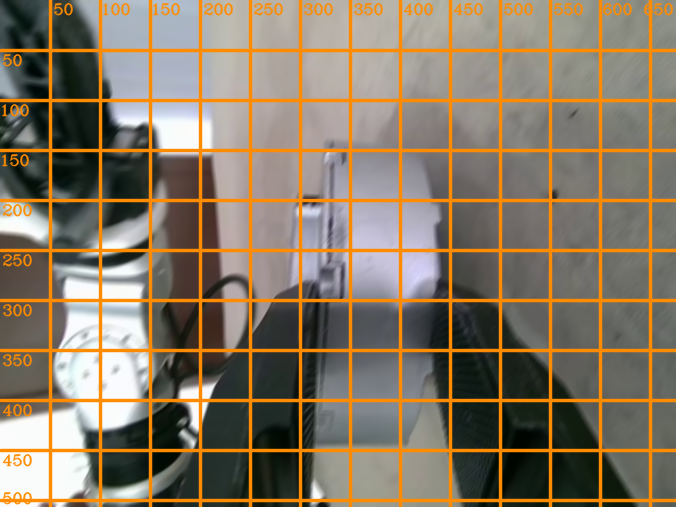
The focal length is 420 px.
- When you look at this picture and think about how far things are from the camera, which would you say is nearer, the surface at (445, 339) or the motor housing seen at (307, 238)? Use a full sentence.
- In the depth comparison of the surface at (445, 339) and the motor housing seen at (307, 238), the closer one is the surface at (445, 339).
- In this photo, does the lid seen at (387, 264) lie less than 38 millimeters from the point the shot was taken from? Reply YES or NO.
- NO.
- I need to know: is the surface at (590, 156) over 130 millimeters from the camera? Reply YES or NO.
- NO.
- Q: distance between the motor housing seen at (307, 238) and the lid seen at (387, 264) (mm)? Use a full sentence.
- The vector from the motor housing seen at (307, 238) to the lid seen at (387, 264) has a length of 23 millimeters.
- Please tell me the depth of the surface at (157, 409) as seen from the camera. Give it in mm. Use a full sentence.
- Measured from the camera, the surface at (157, 409) is 259 millimeters away.
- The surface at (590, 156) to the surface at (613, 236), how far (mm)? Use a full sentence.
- The surface at (613, 236) lies at a distance from the surface at (590, 156) of about 17 millimeters.
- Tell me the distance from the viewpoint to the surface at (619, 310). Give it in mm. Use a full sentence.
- The depth at the surface at (619, 310) is 83 millimeters.
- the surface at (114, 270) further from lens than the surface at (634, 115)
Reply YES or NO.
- YES.
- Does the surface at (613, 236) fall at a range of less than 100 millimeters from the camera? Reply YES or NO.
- YES.
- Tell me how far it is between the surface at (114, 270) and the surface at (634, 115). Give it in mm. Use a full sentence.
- Measured in 3D, the distance from the surface at (114, 270) to the surface at (634, 115) is 221 millimeters.
